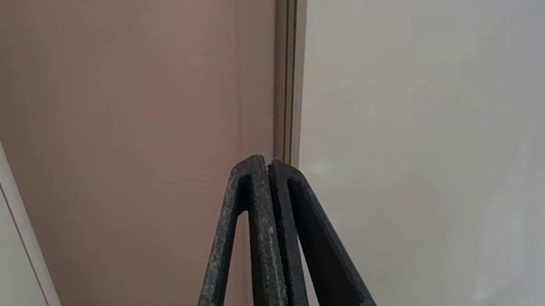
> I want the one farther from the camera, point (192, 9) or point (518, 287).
point (518, 287)
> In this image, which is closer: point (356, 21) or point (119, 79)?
point (356, 21)
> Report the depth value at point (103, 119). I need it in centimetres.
50.7 centimeters
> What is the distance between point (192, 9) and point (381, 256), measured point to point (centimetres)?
32.5 centimeters
